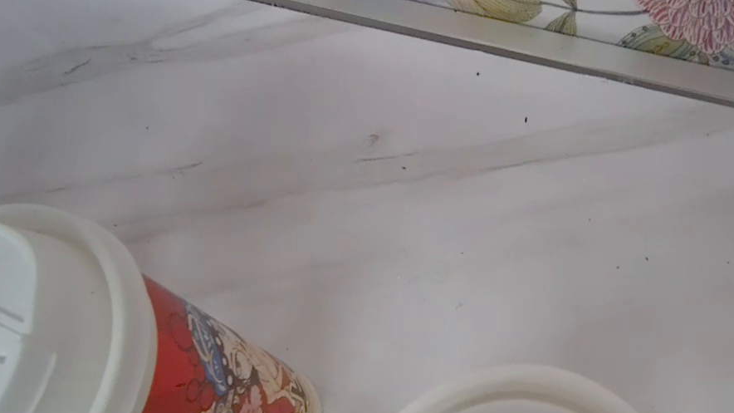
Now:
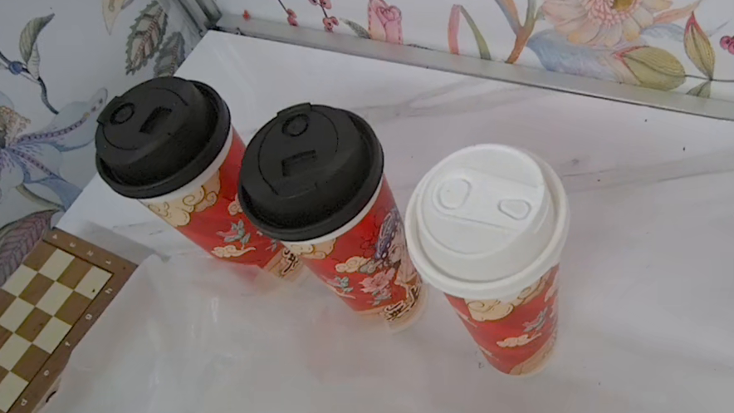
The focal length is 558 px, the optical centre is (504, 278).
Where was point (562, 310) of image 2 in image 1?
[330, 375]
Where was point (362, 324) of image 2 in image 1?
hidden
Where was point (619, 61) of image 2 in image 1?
out of view
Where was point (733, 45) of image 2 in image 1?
out of view
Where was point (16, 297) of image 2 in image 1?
out of view
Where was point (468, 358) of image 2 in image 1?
out of view
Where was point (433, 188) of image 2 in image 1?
out of view
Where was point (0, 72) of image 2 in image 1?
out of view
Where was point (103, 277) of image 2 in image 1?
out of view
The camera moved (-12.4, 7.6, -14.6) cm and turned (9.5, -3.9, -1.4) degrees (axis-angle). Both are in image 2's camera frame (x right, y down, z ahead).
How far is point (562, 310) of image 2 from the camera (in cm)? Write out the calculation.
In image 1: (330, 375)
Lens distortion: small
Without the rotation = (330, 375) rotated by (-9.5, 3.9, 1.4) degrees = (361, 467)
Parallax in x = 361 − 562 = -201 px
Pixels from centre = 361 − 504 = -143 px
Depth = (focal length × move right − pixels from centre × move ahead) ÷ parallax = (558 × (-12.4) − (-143) × (-14.6)) ÷ (-201) = (-6919.2 − 2087.8) ÷ (-201) = -9007 ÷ (-201) = 44.8 cm
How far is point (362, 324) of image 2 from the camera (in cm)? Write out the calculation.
In image 1: hidden, so can't triangulate
Depth by eye ≈ 47.3 cm
